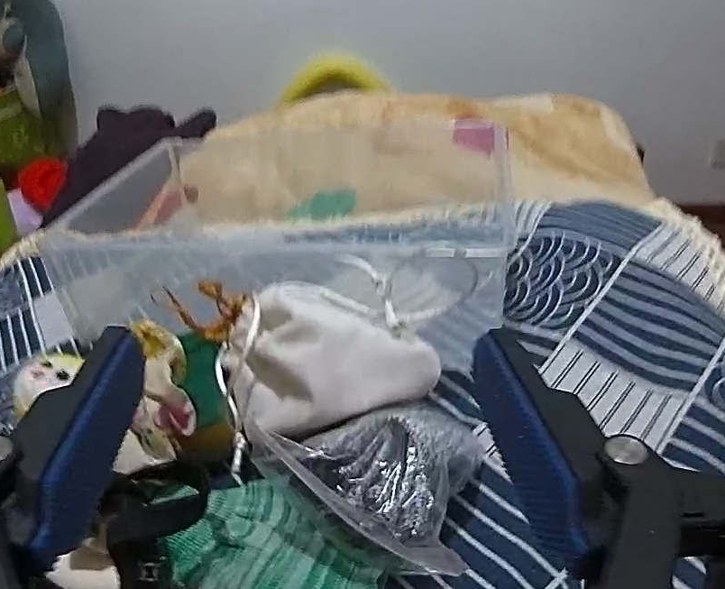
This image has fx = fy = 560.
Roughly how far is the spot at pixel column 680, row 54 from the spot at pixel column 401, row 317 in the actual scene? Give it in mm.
1630 millimetres
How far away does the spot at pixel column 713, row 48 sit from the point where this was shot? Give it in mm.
1336 millimetres
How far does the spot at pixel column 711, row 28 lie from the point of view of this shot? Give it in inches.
51.3 inches
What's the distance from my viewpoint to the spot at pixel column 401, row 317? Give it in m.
0.236 metres
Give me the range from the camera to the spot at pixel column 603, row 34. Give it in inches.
54.1 inches
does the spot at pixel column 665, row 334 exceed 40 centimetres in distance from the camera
no
